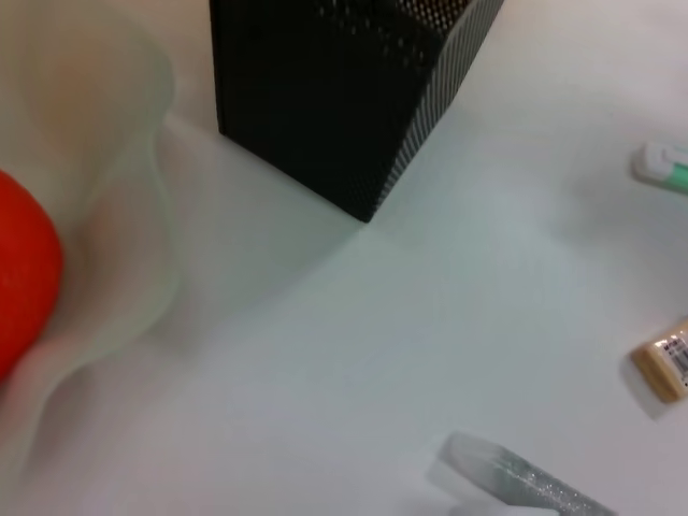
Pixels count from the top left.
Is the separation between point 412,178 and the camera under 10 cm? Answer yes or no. No
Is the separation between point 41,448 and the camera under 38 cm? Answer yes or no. Yes
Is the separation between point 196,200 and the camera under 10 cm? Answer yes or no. No
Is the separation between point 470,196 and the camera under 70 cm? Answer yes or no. Yes
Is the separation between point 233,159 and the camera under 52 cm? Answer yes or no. Yes
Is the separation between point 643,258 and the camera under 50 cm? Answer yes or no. Yes
